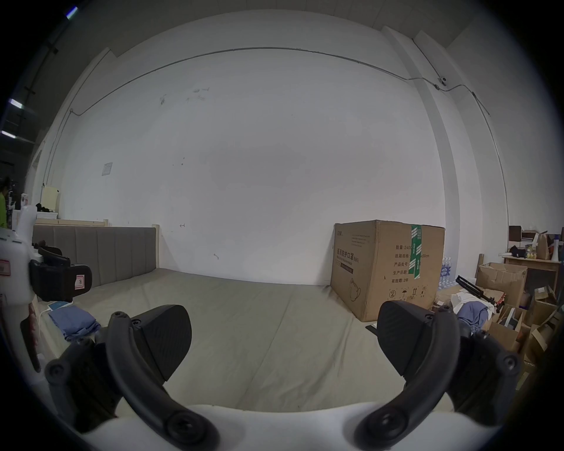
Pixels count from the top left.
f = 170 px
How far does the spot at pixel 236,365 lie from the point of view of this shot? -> Depth: 367 millimeters.
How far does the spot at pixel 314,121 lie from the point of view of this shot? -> Depth: 1307 millimeters.
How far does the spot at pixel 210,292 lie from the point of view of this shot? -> Depth: 909 millimeters.
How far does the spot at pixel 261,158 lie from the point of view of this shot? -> Depth: 1286 millimeters.
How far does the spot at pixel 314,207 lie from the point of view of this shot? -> Depth: 1287 millimeters.
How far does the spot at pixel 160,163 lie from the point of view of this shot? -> Depth: 1260 millimeters.
